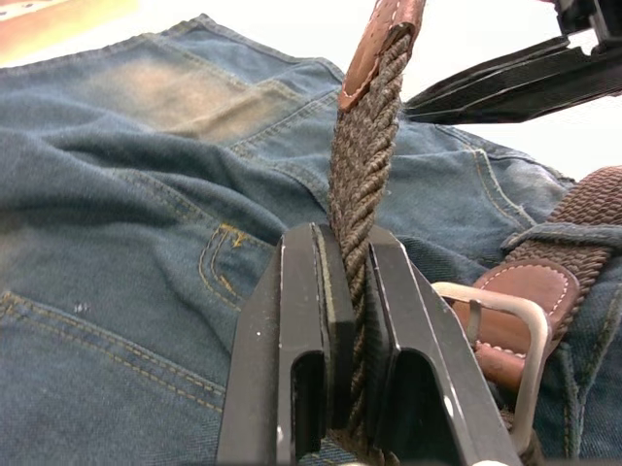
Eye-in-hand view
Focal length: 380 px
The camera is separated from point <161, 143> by 10.6 inches.
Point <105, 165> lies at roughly 10.2 inches from the camera.
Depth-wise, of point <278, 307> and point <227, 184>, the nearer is point <278, 307>.
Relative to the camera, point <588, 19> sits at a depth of 5.9 inches.
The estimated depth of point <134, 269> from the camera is 8.3 inches.
